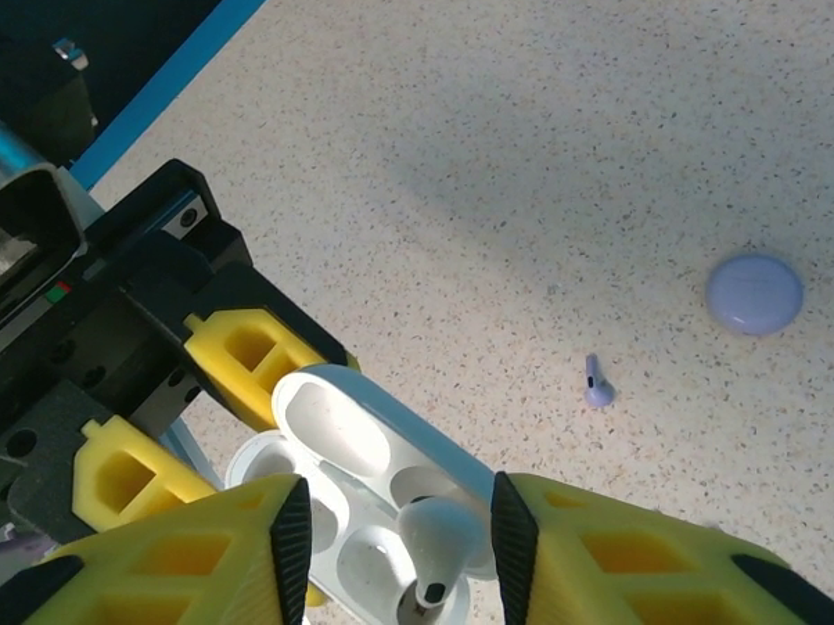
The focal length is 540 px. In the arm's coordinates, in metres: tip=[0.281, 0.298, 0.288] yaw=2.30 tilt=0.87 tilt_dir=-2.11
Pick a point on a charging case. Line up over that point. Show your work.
Charging case: at (367, 455)
Going straight down, the gripper lands at: (424, 499)
Offset right in the image ≈ -0.013 m
Offset up in the image ≈ 0.010 m
Image right, in the arm's axes = (cos(yaw), sin(yaw)) = (cos(2.30), sin(2.30)) = (-0.666, 0.746)
Image up, in the arm's axes = (-sin(yaw), cos(yaw)) = (-0.746, -0.666)
Move = offset right · image right + offset up · image up = -0.013 · (-0.666, 0.746) + 0.010 · (-0.746, -0.666) = (0.001, -0.016) m
New position = tip + move = (0.281, 0.298) + (0.001, -0.016) = (0.282, 0.282) m
Distance to move = √(0.001² + (-0.016)²) = 0.016 m
Lined up before the move (within 0.02 m)? 0.016 < 0.02, so yes
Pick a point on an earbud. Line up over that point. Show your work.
Earbud: at (441, 534)
Going straight down, the gripper lands at: (424, 499)
Offset right in the image ≈ 0.003 m
Offset up in the image ≈ -0.005 m
Image right, in the arm's axes = (cos(yaw), sin(yaw)) = (cos(2.30), sin(2.30)) = (-0.666, 0.746)
Image up, in the arm's axes = (-sin(yaw), cos(yaw)) = (-0.746, -0.666)
Move = offset right · image right + offset up · image up = 0.003 · (-0.666, 0.746) + (-0.005) · (-0.746, -0.666) = (0.002, 0.006) m
New position = tip + move = (0.281, 0.298) + (0.002, 0.006) = (0.283, 0.304) m
Distance to move = √(0.002² + 0.006²) = 0.006 m
Lined up before the move (within 0.02 m)? 0.006 < 0.02, so yes
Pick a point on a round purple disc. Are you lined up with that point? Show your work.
Round purple disc: at (755, 293)
Going straight down, the gripper lands at: (424, 499)
Offset right in the image ≈ 0.131 m
Offset up in the image ≈ 0.112 m
Image right, in the arm's axes = (cos(yaw), sin(yaw)) = (cos(2.30), sin(2.30)) = (-0.666, 0.746)
Image up, in the arm's axes = (-sin(yaw), cos(yaw)) = (-0.746, -0.666)
Move = offset right · image right + offset up · image up = 0.131 · (-0.666, 0.746) + 0.112 · (-0.746, -0.666) = (-0.171, 0.023) m
New position = tip + move = (0.281, 0.298) + (-0.171, 0.023) = (0.110, 0.321) m
Distance to move = √((-0.171)² + 0.023²) = 0.173 m
Lined up (within 0.02 m)? 0.173 ≥ 0.02, so no
